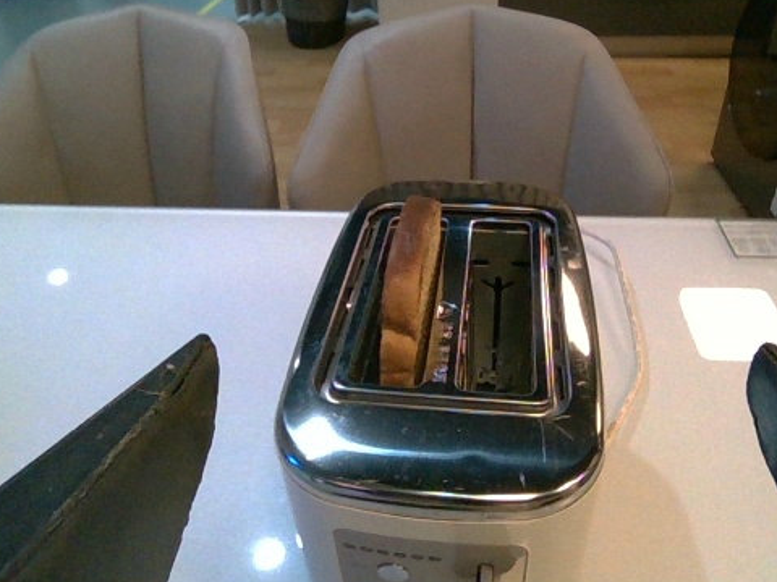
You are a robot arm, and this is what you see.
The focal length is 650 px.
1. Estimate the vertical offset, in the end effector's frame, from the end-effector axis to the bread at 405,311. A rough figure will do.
down: 12cm
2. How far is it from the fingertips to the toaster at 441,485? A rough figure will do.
~18cm
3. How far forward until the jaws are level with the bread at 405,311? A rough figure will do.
~17cm
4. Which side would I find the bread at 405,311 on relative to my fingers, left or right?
left
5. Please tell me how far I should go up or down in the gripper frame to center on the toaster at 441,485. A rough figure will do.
down: 15cm
